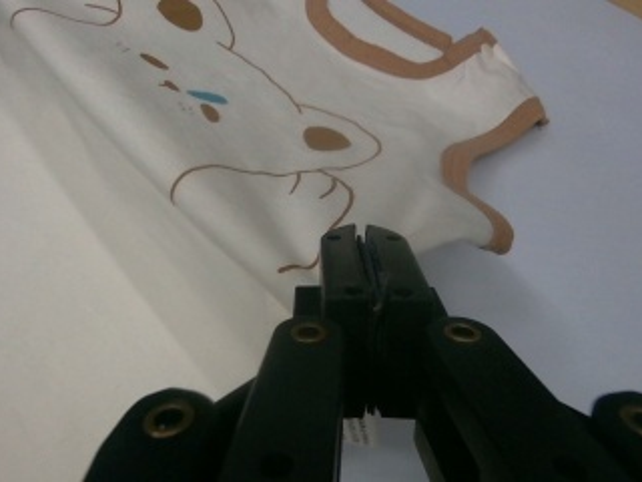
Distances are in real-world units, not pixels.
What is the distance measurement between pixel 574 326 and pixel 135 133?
0.602 feet

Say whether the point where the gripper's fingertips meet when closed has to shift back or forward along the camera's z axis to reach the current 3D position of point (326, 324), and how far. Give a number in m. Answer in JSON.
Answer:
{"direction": "back", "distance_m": 0.038}

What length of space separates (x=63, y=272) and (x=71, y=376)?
0.04m

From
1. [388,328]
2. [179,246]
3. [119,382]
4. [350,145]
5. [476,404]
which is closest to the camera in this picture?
[476,404]

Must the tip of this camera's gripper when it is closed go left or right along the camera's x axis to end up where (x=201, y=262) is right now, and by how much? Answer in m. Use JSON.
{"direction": "left", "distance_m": 0.057}

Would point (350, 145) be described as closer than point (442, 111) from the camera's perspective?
Yes

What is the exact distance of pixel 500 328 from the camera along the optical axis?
17.5cm

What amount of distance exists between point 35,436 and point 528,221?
8.44 inches

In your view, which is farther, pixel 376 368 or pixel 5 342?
pixel 5 342

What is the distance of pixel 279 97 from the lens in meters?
0.22

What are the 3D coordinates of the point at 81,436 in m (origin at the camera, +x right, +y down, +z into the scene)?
(-0.084, 0.068, 0.150)

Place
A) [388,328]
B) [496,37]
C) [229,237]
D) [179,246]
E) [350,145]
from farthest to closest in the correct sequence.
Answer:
[496,37]
[350,145]
[179,246]
[229,237]
[388,328]

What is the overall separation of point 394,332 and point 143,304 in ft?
0.42

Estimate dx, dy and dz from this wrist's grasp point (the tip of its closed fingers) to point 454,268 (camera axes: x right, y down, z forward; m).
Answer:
(0.049, 0.005, 0.074)

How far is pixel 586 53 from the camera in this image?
0.26m

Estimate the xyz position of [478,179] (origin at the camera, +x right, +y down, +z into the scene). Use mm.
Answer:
(75, -29, 208)

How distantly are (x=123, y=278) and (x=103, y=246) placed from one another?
19 mm

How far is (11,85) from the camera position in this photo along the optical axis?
0.743ft

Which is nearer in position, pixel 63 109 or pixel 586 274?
pixel 586 274

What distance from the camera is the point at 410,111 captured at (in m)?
0.22

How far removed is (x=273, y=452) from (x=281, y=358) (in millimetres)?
17

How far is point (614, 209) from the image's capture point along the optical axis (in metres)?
0.20

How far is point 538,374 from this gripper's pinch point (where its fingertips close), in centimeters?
10.3

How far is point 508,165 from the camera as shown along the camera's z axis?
0.700 feet

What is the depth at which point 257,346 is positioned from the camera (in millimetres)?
166

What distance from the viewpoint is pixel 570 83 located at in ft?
0.80

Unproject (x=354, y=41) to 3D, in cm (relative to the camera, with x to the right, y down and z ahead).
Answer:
(1.9, -11.3, 24.6)
